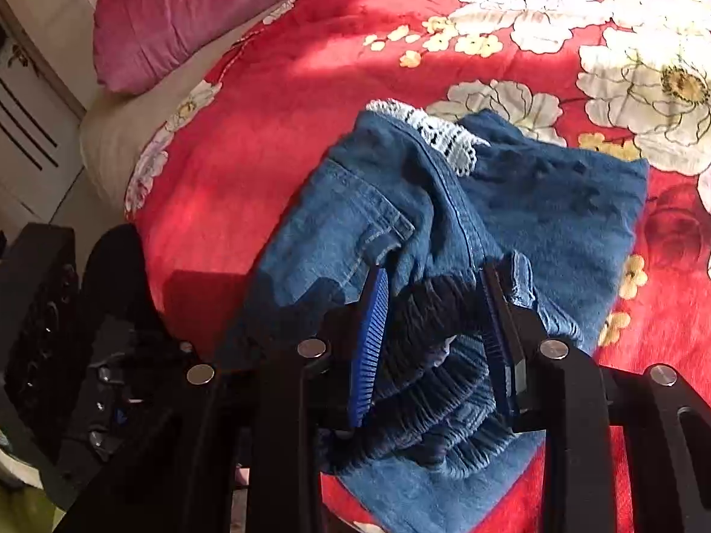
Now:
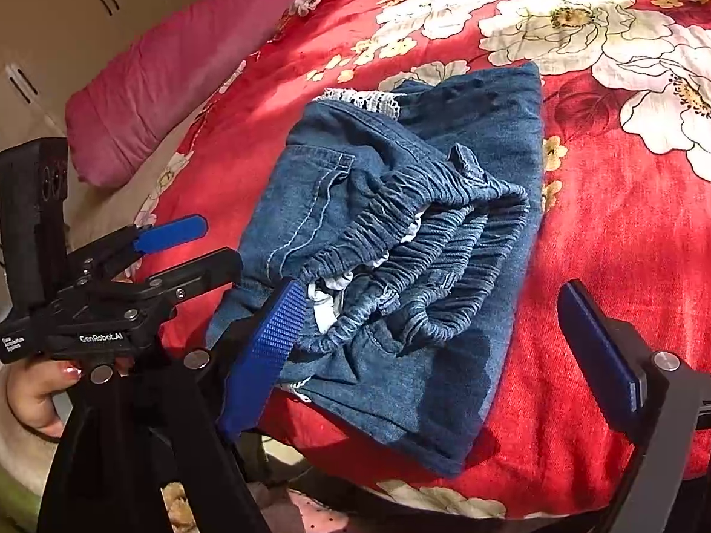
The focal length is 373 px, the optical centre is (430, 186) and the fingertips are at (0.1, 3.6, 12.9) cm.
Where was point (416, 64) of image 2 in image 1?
[498, 77]
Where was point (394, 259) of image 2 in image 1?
[423, 392]
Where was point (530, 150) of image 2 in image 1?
[613, 271]
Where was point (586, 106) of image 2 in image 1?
[680, 228]
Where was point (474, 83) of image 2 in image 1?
[575, 166]
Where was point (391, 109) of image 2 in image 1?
[466, 158]
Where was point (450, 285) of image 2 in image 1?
[478, 424]
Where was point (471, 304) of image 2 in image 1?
[495, 446]
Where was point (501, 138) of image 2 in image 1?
[587, 246]
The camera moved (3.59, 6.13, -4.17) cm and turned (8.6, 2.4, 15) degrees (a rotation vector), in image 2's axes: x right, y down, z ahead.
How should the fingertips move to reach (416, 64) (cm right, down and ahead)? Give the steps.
Match in image 1: (498, 77)
Lens distortion: small
With the camera's turn undone = (498, 77) rotated by (-8.6, -2.4, -15) degrees = (458, 124)
Shift in y = 124 - 64 = 60 px
Pixels from centre = 124 - 186 = -62 px
Depth = (focal length * move down - pixels from centre * move ahead) / shift = (373 * 6.13 - (-62) * (-4.17)) / 60 = (2286.49 - 258.54) / 60 = 2027.95 / 60 = 33.8 cm
Right of the camera ≈ -1.3 cm
Down from the camera ≈ -11.5 cm
From the fingertips = (right, down, depth) - fingertips = (-1.3, -11.5, 33.8) - (0.1, 3.6, 12.9) = (-1.4, -15.1, 20.9) cm
Would closing now pinch that exact spot? no
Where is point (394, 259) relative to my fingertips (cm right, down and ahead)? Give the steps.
Match in image 1: (423, 392)
Lens distortion: too large to triangulate
Depth ≈ 15.3 cm
Right of the camera = (x - centre x) * depth / focal length = (394 - 430) * 15.3 / 373 = -1.5 cm
Down from the camera = (y - centre y) * depth / focal length = (259 - 186) * 15.3 / 373 = 3.0 cm
From the fingertips = (right, down, depth) - fingertips = (-1.5, 3.0, 15.3) - (0.1, 3.6, 12.9) = (-1.6, -0.6, 2.4) cm
Would closing now pinch that exact spot? no
